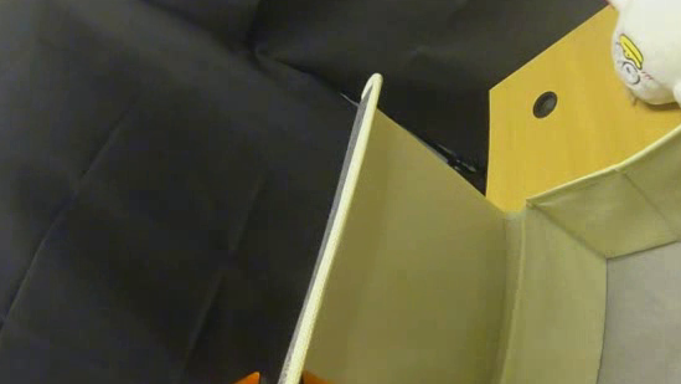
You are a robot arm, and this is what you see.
Which one's further back, the spot at (253, 36) or the spot at (467, 32)? Answer in a sentence. -> The spot at (253, 36) is the farther one.
Given the spot at (253, 59) and the spot at (159, 349), return the one closer to the camera. Answer in a sentence. -> That's the spot at (159, 349).
Estimate the distance from the camera to the spot at (109, 192). Roughly is fine. Tell me briefly. -> Somewhere near 29 in.
depth from camera for the spot at (16, 88)
Roughly is fine. Answer in a sentence. -> It's about 29 in away.
Compute the depth of the spot at (210, 88) in camera coordinates. Roughly is fine. Tell me briefly. -> Estimated at 37 in.
distance the spot at (16, 88) and the spot at (159, 349)
Roughly is fine. Answer in a sentence. -> It comes to 31 in.
